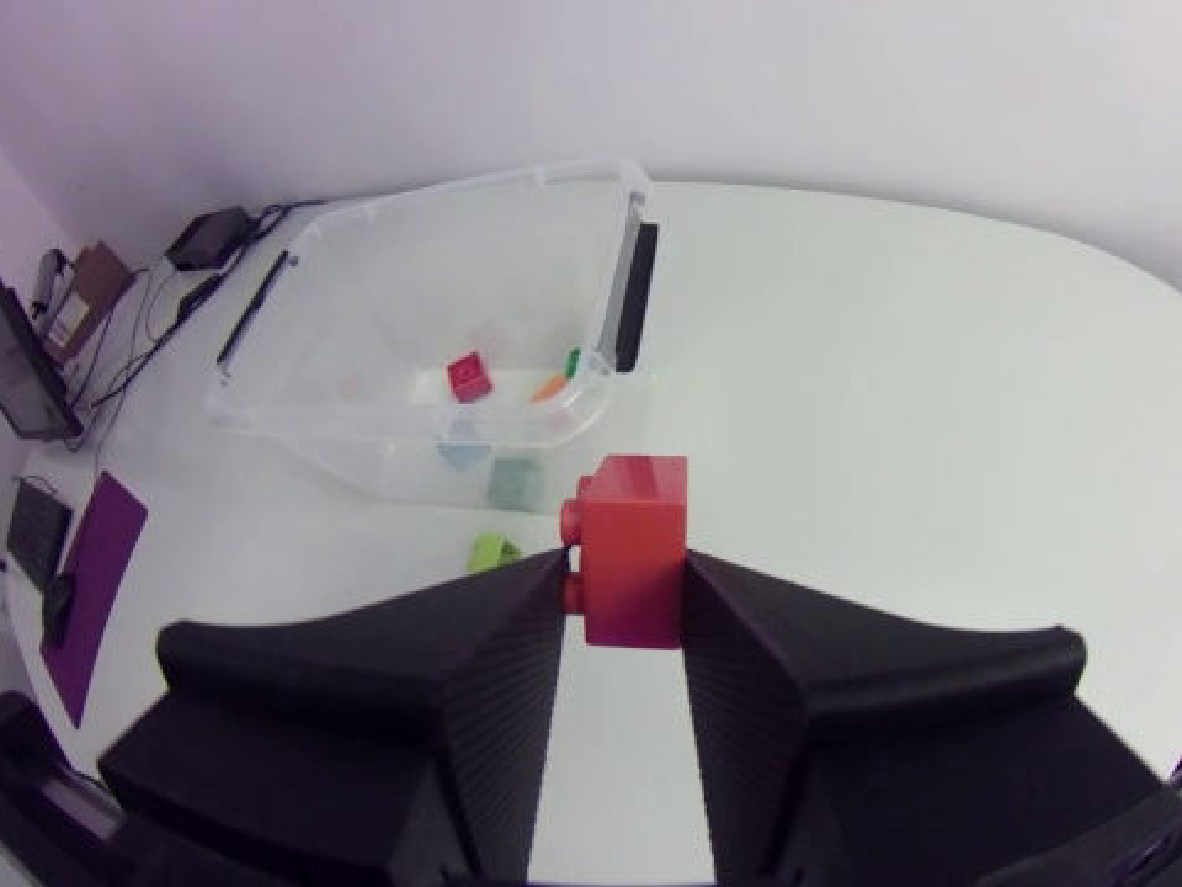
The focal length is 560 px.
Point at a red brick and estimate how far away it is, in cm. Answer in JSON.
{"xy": [634, 548], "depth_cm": 10.0}
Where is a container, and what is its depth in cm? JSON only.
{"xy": [444, 321], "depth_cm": 44.8}
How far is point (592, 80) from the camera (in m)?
0.507
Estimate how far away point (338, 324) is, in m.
0.410
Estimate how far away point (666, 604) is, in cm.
10.1
